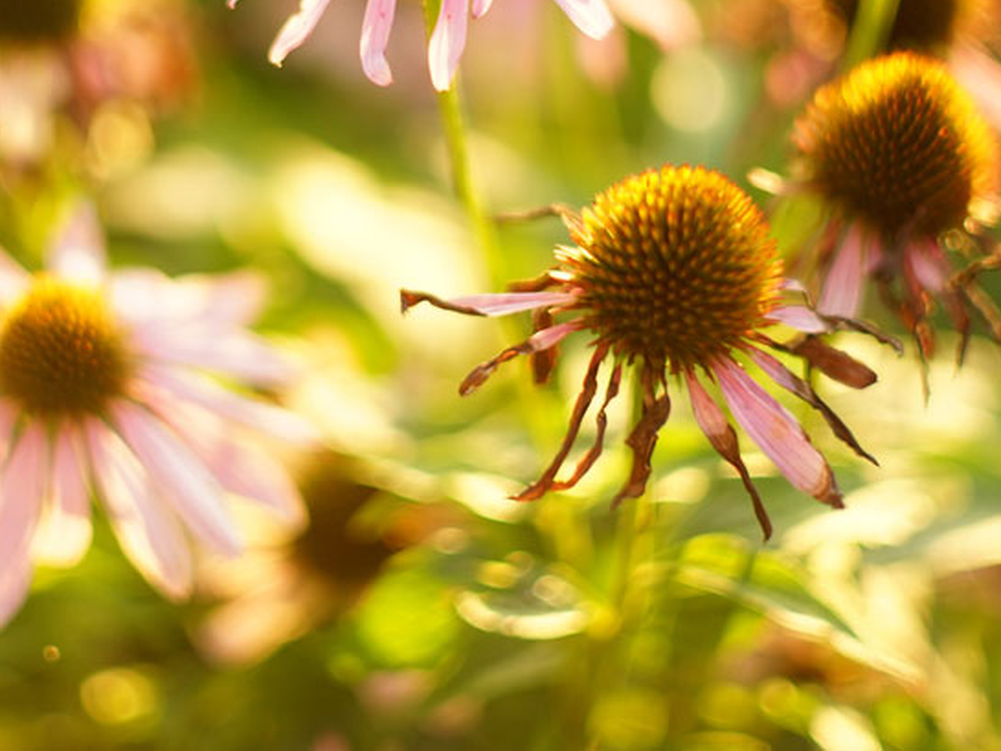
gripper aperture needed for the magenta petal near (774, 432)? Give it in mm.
6 millimeters
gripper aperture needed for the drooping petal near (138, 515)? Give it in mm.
9 millimeters
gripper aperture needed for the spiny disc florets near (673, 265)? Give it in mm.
31 millimeters
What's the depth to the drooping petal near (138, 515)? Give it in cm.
33 centimeters
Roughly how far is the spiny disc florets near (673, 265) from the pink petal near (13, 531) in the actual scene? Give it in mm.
113 millimeters
